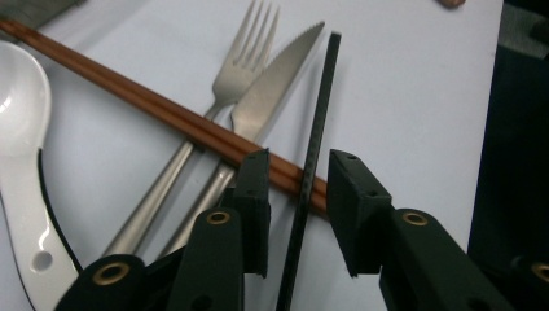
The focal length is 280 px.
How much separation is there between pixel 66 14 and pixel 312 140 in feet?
0.57

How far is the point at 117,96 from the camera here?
0.447 ft

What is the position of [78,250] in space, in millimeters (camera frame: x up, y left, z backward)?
(-39, 79, -112)

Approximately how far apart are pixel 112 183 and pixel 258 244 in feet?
0.28

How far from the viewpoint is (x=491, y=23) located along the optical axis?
21.2cm

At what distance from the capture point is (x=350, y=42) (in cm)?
18.8

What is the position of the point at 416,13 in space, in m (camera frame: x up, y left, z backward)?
(0.107, -0.108, -0.210)

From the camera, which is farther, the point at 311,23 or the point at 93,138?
the point at 311,23

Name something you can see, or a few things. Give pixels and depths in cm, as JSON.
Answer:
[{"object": "black chopstick", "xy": [316, 130], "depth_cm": 14.5}]

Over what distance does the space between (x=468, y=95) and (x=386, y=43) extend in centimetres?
6.1

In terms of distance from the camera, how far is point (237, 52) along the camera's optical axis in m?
0.17

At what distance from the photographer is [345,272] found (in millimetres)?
116

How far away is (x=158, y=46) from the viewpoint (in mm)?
171

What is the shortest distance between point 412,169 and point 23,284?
169 millimetres

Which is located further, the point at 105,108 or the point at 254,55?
the point at 254,55

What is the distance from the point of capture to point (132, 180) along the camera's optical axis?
0.13m

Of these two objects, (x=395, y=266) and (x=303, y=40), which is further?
(x=303, y=40)

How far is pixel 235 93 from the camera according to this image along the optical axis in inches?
6.12
